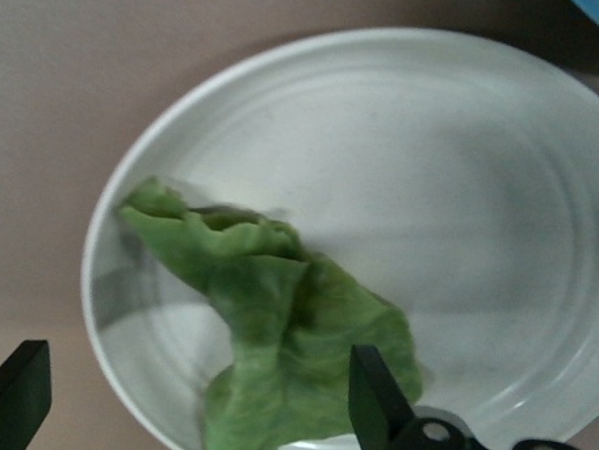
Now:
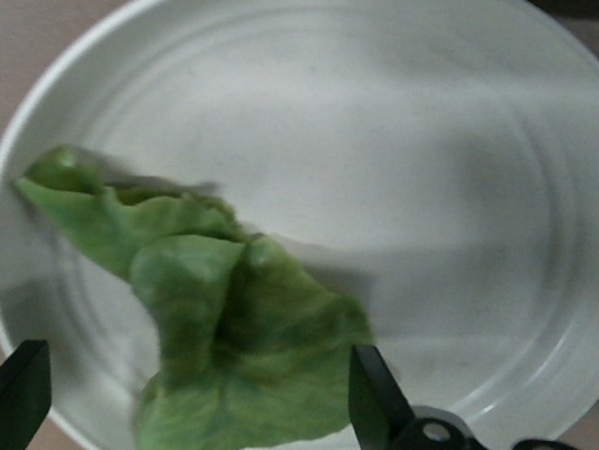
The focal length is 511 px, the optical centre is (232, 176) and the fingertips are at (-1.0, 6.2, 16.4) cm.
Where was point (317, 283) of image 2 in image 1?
[370, 297]
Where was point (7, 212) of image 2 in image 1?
[108, 234]
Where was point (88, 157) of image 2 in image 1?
[176, 185]
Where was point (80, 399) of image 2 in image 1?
[152, 394]
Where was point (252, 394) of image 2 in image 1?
[311, 392]
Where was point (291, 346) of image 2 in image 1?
[345, 351]
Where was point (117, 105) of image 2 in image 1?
[203, 143]
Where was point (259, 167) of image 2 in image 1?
[323, 196]
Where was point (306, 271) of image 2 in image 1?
[361, 286]
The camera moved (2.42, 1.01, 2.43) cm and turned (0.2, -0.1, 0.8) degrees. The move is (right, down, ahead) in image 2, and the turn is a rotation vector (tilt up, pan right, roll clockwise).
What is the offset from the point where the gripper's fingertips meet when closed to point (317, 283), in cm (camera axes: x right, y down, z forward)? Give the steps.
Same point in image 1: (370, 297)
Lens distortion: small
Corrected for the turn = (370, 297) rotated by (-0.2, 0.1, -0.8) degrees = (373, 297)
Disparity in x = 373 - 317 = 56 px
Pixels from centre = 373 - 232 = 141 px
Depth = (focal length * move right - pixels from centre * move ahead) / disparity = (511 * 2.42 - 141 * 2.43) / 56 = (1236.62 - 342.63) / 56 = 893.99 / 56 = 16.0 cm
Right of the camera = (x - centre x) * depth / focal length = (317 - 232) * 16.0 / 511 = 2.7 cm
Down from the camera = (y - centre y) * depth / focal length = (283 - 176) * 16.0 / 511 = 3.4 cm
Offset = (right, down, depth) - fingertips = (2.7, 3.4, 16.0) - (-1.0, 6.2, 16.4) = (3.7, -2.8, -0.4) cm
Is that point where the fingertips would close? no
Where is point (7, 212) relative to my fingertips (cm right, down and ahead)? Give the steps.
Same point in image 1: (108, 234)
Lens distortion: small
Corrected for the turn = (108, 234) rotated by (-0.2, 0.1, -0.8) degrees = (110, 238)
Disparity in x = 110 - 7 = 103 px
Pixels from centre = 110 - 232 = -122 px
Depth = (focal length * move right - pixels from centre * move ahead) / disparity = (511 * 2.42 - (-122) * 2.43) / 103 = (1236.62 - (-296.46)) / 103 = 1533.08 / 103 = 14.9 cm
Right of the camera = (x - centre x) * depth / focal length = (7 - 232) * 14.9 / 511 = -6.6 cm
Down from the camera = (y - centre y) * depth / focal length = (212 - 176) * 14.9 / 511 = 1.0 cm
Offset = (right, down, depth) - fingertips = (-6.6, 1.0, 14.9) - (-1.0, 6.2, 16.4) = (-5.6, -5.2, -1.5) cm
Is that point where the fingertips would close? no
